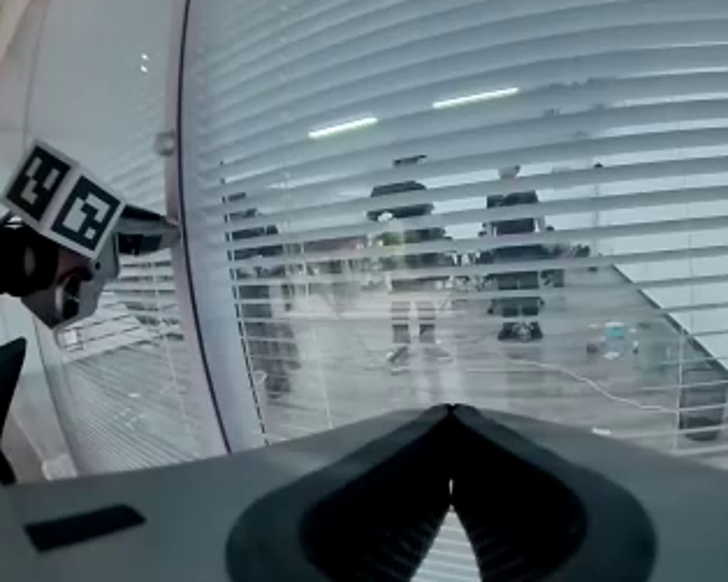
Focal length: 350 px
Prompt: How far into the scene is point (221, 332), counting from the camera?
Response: Depth: 44.0 centimeters.

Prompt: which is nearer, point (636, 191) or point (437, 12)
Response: Point (636, 191), by the look of it.

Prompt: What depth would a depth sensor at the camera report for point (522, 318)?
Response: Estimated at 25.0 centimeters.

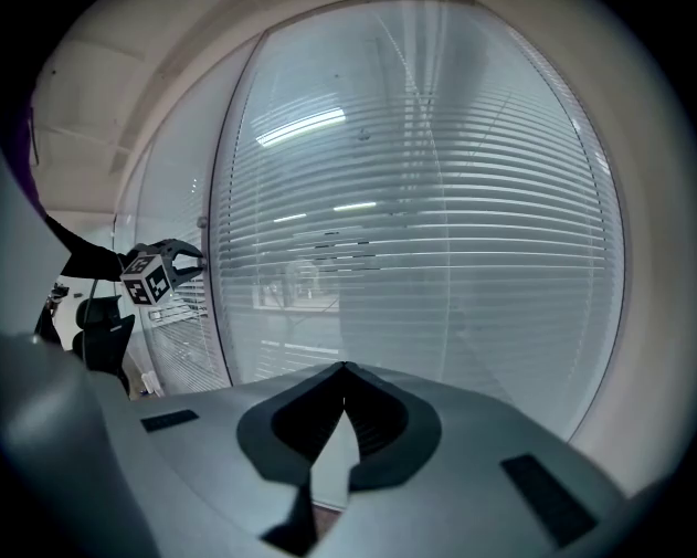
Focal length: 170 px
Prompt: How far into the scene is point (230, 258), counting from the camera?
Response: Depth: 34.4 centimeters.

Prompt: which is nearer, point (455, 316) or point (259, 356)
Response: Point (455, 316), by the look of it.

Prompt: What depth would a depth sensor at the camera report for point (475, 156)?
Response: Estimated at 20.4 centimeters.

